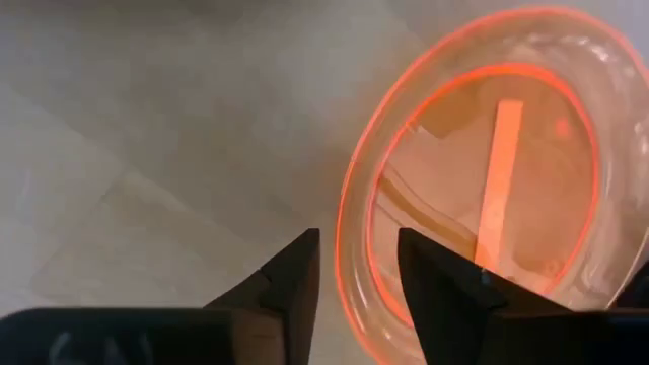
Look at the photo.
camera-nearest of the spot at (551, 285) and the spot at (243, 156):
the spot at (243, 156)
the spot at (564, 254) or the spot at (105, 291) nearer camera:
the spot at (105, 291)
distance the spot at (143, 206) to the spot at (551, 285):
19 cm
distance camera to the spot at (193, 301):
12 cm
